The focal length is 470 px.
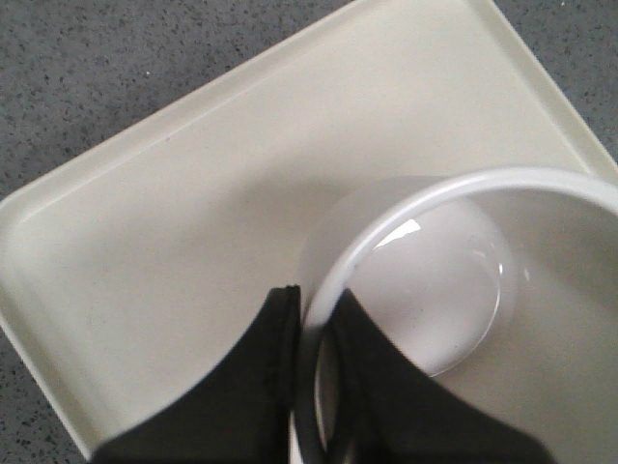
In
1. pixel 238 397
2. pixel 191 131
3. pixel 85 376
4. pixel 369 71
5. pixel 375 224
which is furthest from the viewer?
pixel 369 71

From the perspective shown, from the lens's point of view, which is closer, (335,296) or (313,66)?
(335,296)

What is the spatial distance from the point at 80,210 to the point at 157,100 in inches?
2.71

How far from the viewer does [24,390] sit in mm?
217

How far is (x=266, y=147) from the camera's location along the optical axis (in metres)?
0.253

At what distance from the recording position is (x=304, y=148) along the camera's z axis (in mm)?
256

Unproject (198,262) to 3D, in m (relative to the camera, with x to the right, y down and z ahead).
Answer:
(-0.056, 0.026, 0.237)

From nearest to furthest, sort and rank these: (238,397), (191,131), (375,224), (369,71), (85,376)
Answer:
1. (238,397)
2. (375,224)
3. (85,376)
4. (191,131)
5. (369,71)

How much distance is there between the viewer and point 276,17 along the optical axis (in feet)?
0.892

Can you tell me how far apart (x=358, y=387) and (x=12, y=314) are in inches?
7.82

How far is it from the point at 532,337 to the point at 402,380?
118 millimetres

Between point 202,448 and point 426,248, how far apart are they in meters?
0.138

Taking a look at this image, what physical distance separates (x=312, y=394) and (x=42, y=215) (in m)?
0.183

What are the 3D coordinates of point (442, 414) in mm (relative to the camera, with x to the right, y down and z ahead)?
(19, 29, 67)

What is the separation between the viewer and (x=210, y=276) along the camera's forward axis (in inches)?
9.32

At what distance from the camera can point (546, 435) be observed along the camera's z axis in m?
0.155

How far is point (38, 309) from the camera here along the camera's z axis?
22.2 cm

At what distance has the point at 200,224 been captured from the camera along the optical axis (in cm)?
24.0

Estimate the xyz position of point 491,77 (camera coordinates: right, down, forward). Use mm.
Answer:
(108, -78, 282)

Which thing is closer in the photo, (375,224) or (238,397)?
(238,397)

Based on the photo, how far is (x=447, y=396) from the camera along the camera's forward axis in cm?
7.3

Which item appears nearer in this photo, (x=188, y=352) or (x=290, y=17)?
(x=188, y=352)

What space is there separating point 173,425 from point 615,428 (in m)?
0.138
